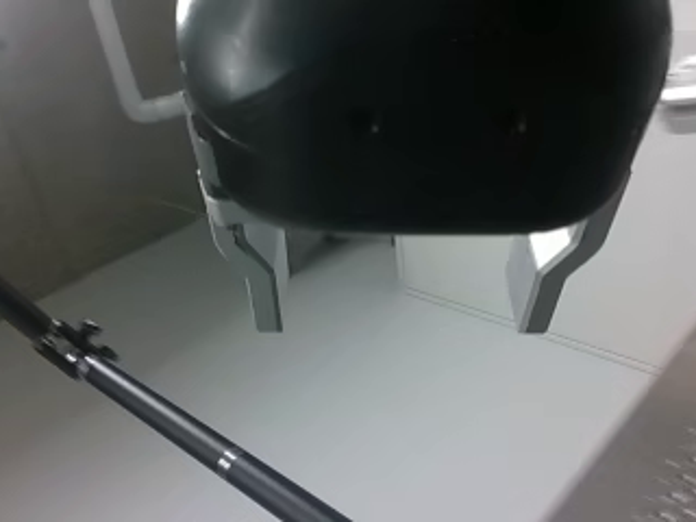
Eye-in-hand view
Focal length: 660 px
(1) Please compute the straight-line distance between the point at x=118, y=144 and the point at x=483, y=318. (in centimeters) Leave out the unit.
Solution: 146.5
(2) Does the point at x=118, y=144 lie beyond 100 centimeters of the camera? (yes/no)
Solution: Yes
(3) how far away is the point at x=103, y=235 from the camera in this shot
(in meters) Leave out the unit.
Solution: 2.474
